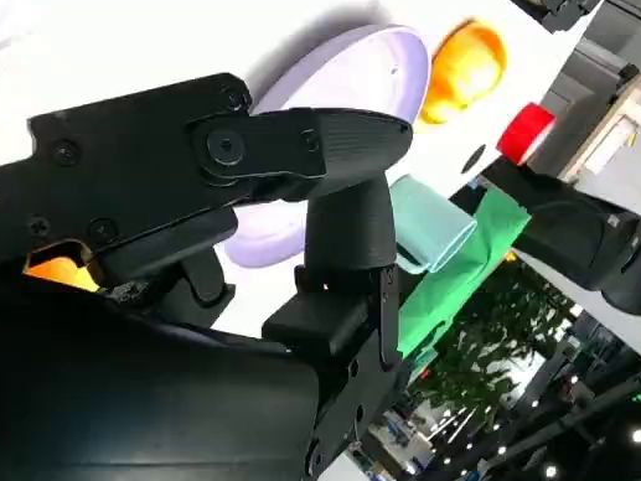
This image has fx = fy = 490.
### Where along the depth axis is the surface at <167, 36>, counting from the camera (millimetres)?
about 208 millimetres

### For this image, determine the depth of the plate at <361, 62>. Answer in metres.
about 0.323 metres

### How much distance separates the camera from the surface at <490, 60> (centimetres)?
about 39.9 centimetres

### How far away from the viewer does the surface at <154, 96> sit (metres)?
about 0.076 metres

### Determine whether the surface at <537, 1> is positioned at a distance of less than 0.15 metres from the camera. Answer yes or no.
no

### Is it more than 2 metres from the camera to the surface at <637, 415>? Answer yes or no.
yes

